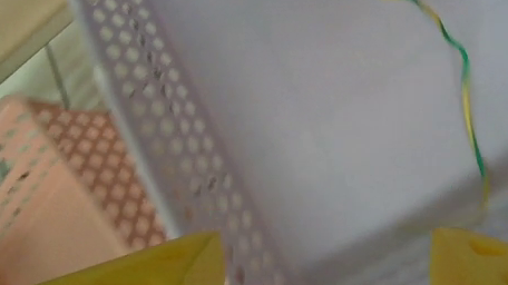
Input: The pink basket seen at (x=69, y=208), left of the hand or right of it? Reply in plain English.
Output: To bring the tool in line with the pink basket seen at (x=69, y=208), nudge it left.
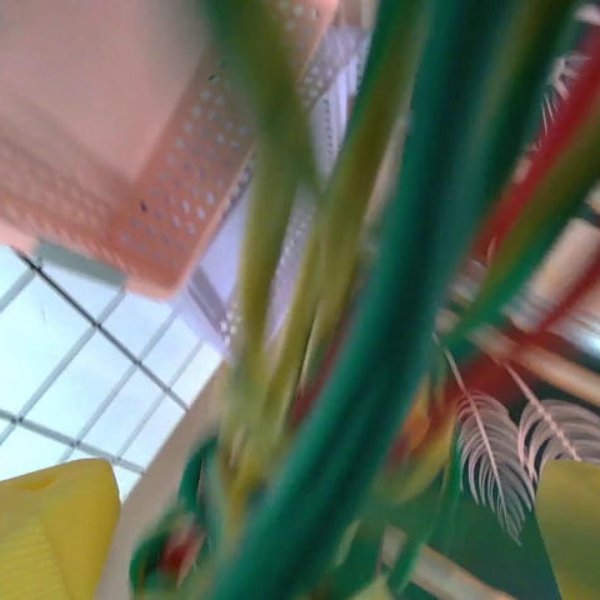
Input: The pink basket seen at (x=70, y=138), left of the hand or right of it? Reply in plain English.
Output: To bring the tool in line with the pink basket seen at (x=70, y=138), nudge it left.
